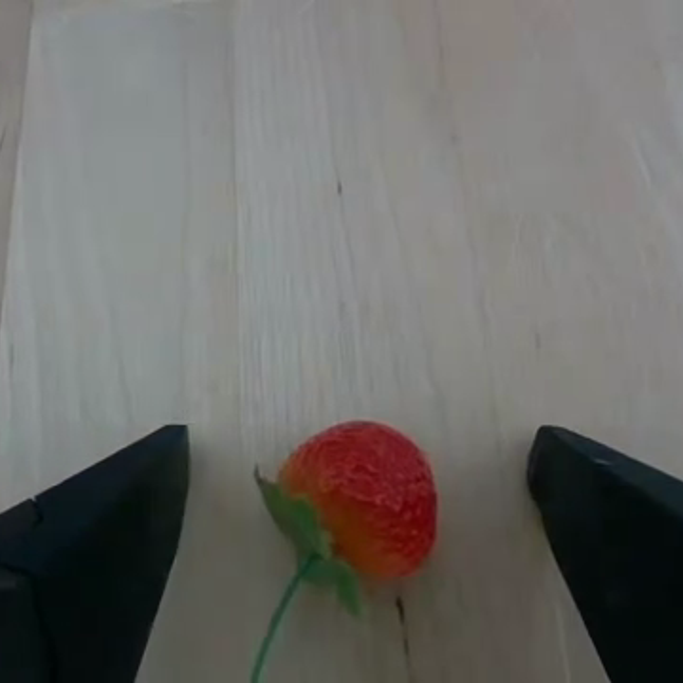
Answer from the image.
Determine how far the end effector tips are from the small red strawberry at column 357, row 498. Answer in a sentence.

The Euclidean distance from the gripper fingertips to the small red strawberry at column 357, row 498 is 0.7 inches.

